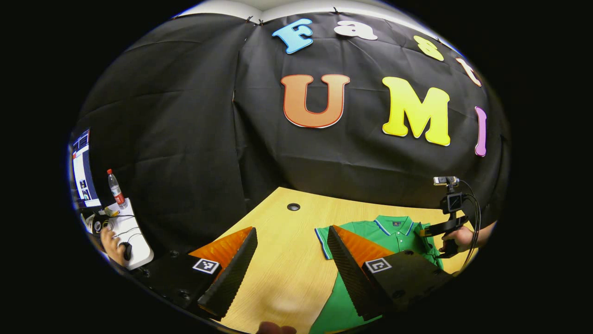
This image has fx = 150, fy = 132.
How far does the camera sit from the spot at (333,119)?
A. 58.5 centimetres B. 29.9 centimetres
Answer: A.
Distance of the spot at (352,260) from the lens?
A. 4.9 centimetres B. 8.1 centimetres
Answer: B.
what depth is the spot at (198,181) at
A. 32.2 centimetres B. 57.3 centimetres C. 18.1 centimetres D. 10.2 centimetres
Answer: B.
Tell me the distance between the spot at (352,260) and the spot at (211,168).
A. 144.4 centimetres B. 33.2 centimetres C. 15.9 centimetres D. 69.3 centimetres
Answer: D.
